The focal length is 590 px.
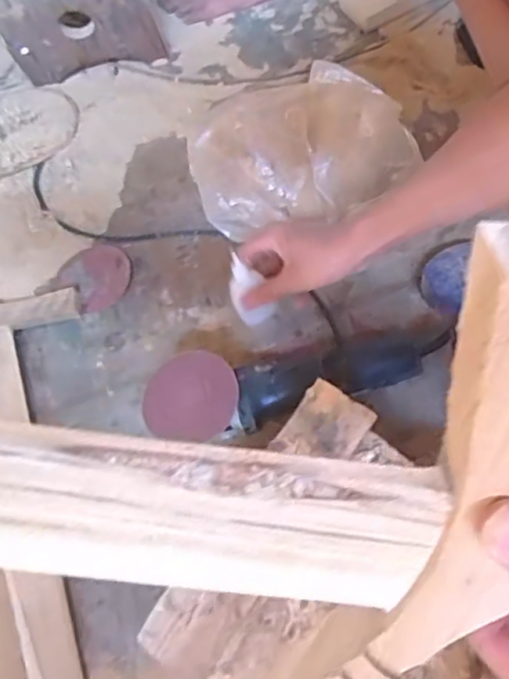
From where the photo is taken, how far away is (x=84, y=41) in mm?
890

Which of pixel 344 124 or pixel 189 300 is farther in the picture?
pixel 189 300

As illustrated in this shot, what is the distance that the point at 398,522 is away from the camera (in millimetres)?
183

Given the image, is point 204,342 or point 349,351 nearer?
point 349,351

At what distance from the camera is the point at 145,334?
780mm

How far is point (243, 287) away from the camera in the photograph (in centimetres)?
63.0

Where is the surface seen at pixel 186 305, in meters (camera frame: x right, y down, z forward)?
(-0.084, -0.049, 0.784)

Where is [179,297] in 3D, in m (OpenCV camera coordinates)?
(-0.094, -0.059, 0.790)

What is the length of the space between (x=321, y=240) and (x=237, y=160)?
0.877ft

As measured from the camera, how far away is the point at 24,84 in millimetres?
953

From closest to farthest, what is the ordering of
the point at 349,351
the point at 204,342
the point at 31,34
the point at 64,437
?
1. the point at 64,437
2. the point at 349,351
3. the point at 204,342
4. the point at 31,34

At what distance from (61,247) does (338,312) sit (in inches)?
15.24

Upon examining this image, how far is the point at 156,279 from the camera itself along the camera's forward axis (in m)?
0.801

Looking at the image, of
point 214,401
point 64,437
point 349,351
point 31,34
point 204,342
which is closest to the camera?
point 64,437

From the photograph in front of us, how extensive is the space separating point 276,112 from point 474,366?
69.0 cm

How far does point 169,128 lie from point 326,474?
81.0 cm

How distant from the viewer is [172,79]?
3.036ft

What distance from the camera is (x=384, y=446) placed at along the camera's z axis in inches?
20.16

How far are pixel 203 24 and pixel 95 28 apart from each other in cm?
19.0

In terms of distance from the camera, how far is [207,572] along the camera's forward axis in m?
0.200

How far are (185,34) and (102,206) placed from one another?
35.9 centimetres

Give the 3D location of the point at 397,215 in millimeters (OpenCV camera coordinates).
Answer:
(129, -112, 506)

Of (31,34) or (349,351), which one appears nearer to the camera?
(349,351)
